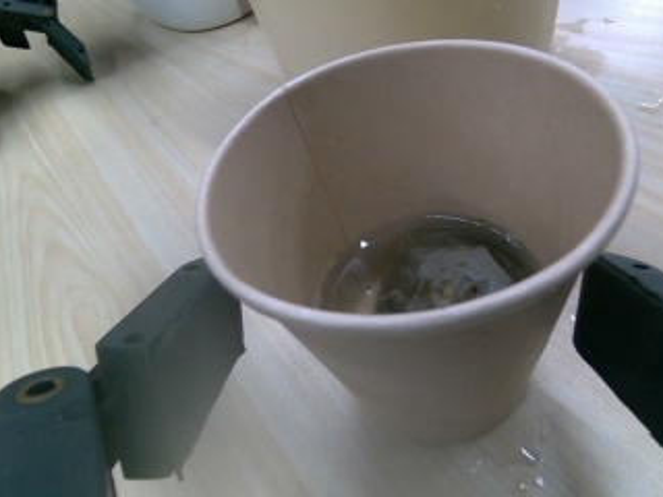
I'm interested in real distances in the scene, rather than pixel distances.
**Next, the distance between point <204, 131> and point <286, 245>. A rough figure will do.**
approx. 7 in

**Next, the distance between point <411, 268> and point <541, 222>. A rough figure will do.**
approx. 1 in

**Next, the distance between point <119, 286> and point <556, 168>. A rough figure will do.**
approx. 7 in

